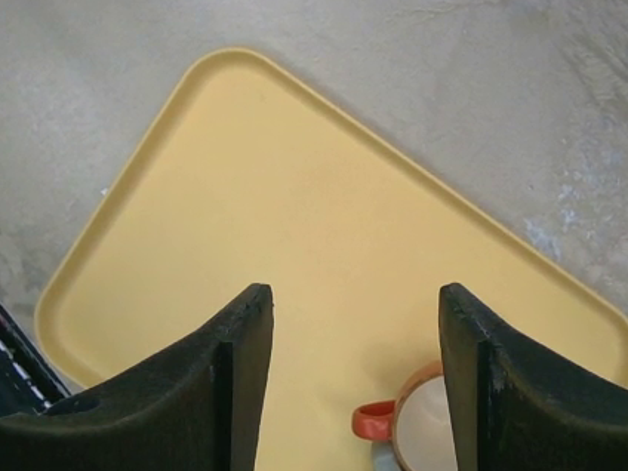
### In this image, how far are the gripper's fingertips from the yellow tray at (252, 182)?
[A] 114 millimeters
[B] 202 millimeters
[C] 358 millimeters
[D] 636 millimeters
[B]

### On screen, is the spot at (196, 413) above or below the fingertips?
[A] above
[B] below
[B]

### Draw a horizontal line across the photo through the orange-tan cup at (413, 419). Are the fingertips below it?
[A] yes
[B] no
[B]

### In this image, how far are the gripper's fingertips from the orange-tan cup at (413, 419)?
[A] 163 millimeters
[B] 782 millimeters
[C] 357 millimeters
[A]

